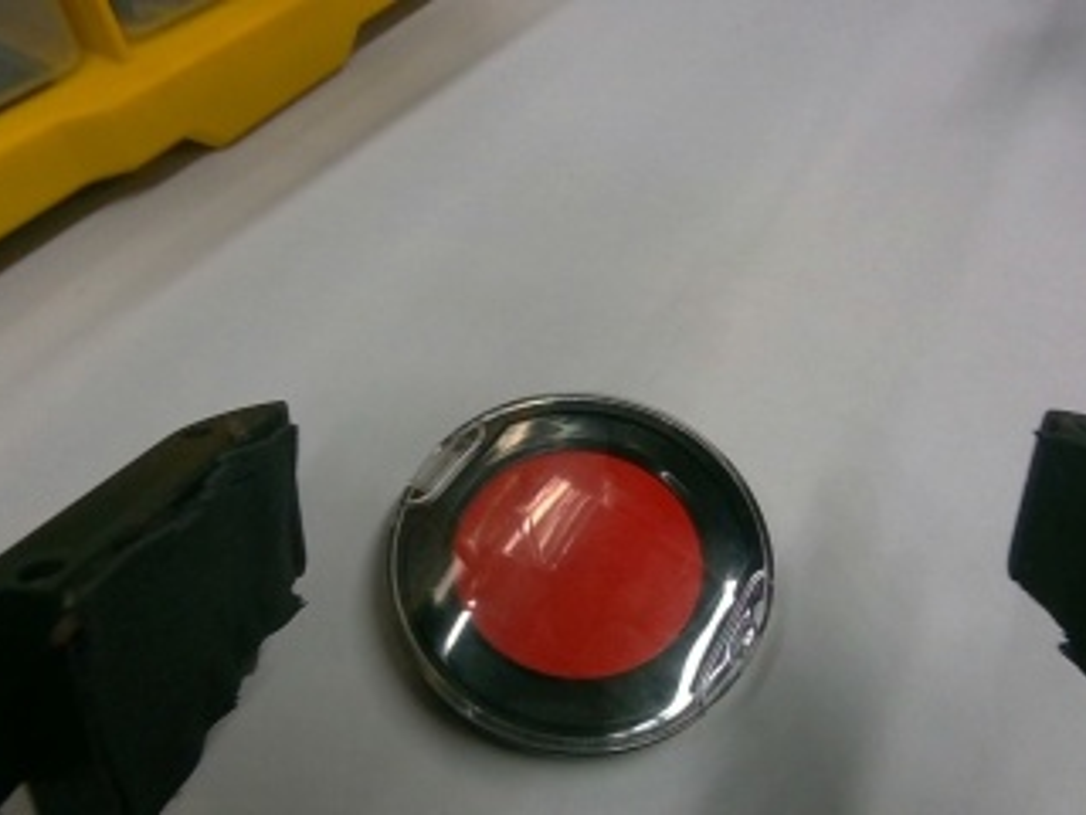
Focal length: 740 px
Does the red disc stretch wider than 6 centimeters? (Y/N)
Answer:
N
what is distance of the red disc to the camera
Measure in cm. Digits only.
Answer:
11.8
